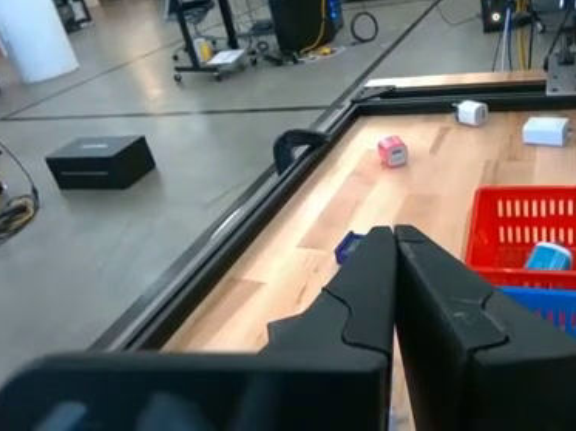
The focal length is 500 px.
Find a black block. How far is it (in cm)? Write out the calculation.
Position in the image: (101, 162)
Edges: (47, 162), (153, 162)
Apparent span = 153 - 47 = 106 px
True span: about 61.7 cm
Depth = focal length * true span / apparent span = 500 * 61.7 / 106 = 291.0 cm
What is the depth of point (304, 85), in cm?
367.8
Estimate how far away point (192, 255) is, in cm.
203.2
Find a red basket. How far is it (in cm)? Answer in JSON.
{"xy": [536, 213], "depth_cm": 42.7}
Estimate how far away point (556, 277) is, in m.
0.327
